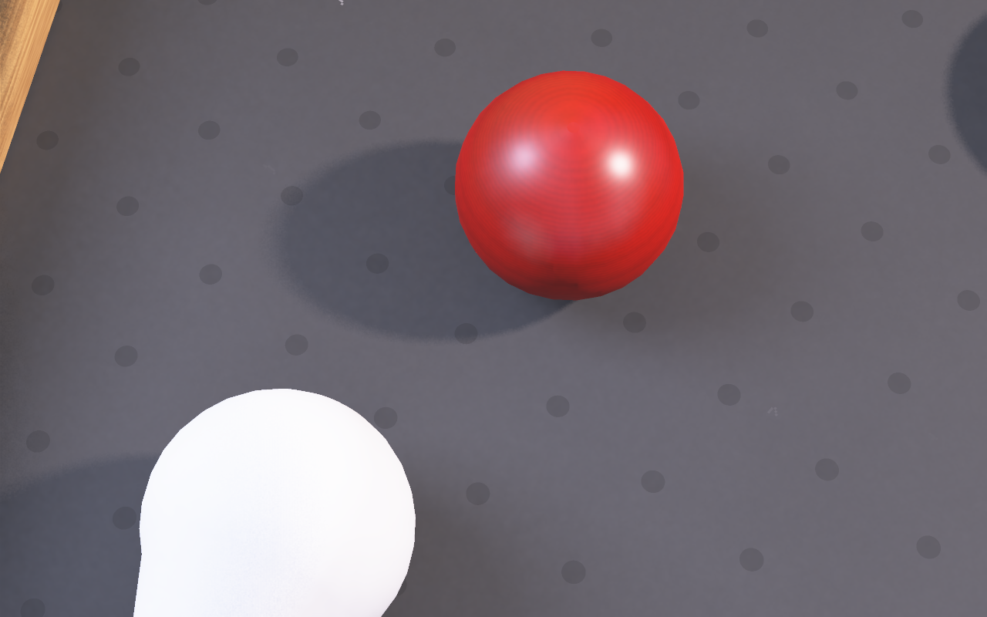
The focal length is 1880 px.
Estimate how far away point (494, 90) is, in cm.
38.7
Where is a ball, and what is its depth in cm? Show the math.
Location: (569, 185)
Endpoints: (455, 185), (683, 185)
Apparent span = 683 - 455 = 228 px
True span ≈ 4.2 cm
Distance = focal length · true span / apparent span = 1880 · 4.2 / 228 = 34.6 cm
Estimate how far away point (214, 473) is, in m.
0.303
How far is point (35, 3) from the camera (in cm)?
38.0
